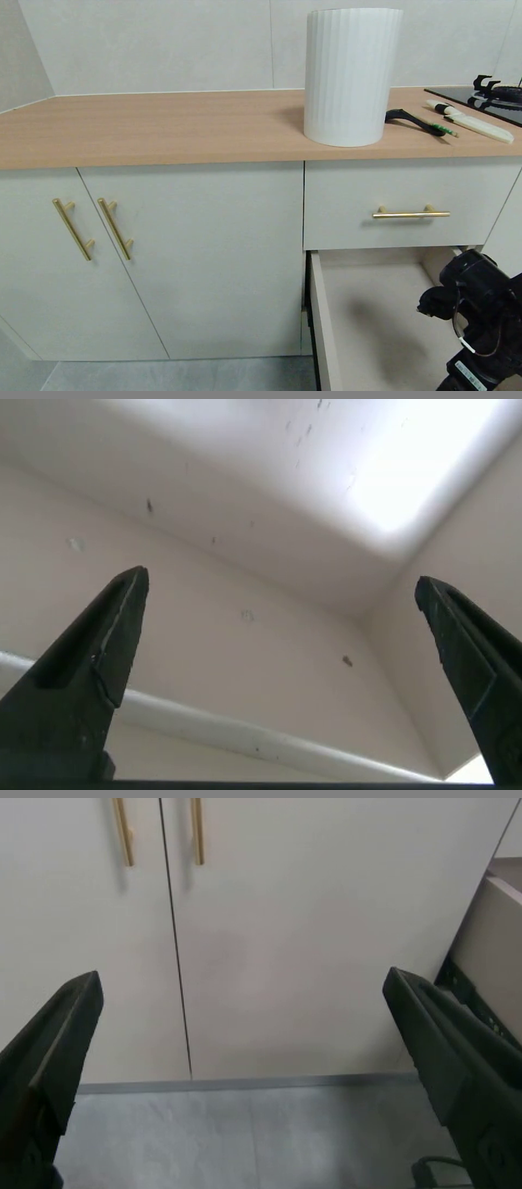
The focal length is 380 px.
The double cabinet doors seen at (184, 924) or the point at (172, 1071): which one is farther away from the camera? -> the point at (172, 1071)
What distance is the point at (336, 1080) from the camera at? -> 89.2 centimeters
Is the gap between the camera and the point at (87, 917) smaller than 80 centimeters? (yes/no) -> yes
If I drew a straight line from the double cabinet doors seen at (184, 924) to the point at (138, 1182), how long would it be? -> 50.8 centimeters
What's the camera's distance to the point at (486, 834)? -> 49.2 centimeters
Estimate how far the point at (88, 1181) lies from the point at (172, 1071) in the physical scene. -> 26.5 centimeters
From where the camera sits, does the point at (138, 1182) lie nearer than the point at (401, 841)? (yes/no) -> no
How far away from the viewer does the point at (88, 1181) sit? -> 68.1 centimeters
